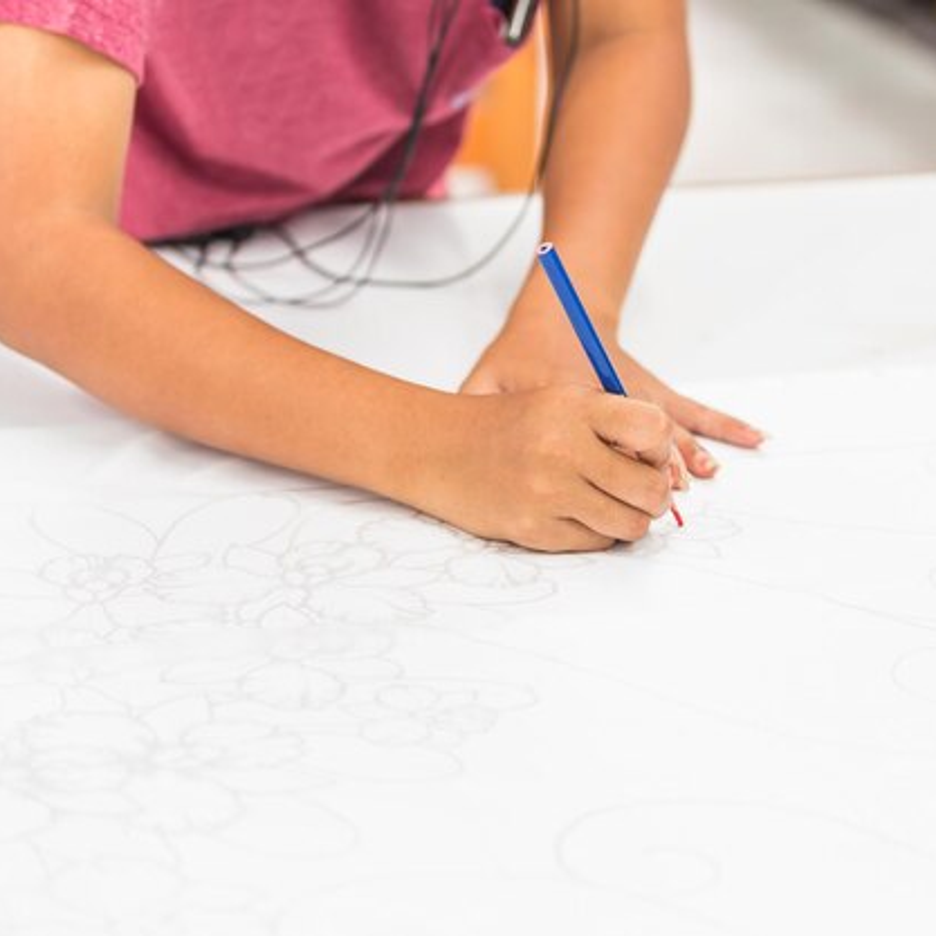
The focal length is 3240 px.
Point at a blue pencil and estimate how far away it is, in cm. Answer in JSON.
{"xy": [584, 328], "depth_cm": 156.1}
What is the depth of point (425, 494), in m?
1.57
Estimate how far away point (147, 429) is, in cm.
166.2
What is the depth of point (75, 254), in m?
1.62
